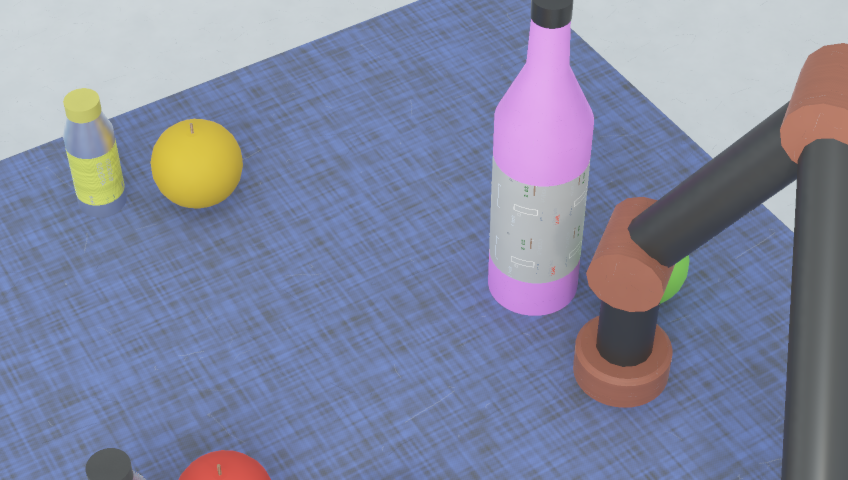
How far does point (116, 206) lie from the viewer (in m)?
1.387

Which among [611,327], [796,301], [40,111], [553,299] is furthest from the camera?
[40,111]

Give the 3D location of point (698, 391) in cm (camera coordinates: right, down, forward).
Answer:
(21.9, 12.1, 125.1)

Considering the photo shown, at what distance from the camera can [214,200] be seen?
4.485 ft

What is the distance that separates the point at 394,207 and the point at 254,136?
16.1 centimetres

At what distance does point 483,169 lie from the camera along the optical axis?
1429mm

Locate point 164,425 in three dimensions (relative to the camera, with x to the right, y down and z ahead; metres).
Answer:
(-0.203, 0.145, 1.229)

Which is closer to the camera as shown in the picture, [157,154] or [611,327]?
[611,327]

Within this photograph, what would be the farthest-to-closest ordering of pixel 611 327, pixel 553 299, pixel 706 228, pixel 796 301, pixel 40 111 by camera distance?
1. pixel 40 111
2. pixel 553 299
3. pixel 611 327
4. pixel 706 228
5. pixel 796 301

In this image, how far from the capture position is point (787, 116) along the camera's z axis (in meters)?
0.983

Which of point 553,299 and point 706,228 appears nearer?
point 706,228

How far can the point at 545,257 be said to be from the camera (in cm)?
125.6

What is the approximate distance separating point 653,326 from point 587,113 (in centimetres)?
17.1

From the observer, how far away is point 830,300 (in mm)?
972

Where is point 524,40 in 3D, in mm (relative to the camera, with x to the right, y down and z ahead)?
(100, -198, 1556)

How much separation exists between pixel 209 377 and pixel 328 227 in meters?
0.190

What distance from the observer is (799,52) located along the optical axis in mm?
2695

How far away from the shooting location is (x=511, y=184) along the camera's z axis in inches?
47.61

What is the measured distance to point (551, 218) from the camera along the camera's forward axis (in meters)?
1.224

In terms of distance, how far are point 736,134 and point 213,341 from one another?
1.457m

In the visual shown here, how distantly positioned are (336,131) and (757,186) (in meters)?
0.522

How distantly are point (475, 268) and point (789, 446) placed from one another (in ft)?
1.388

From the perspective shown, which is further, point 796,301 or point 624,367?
point 624,367
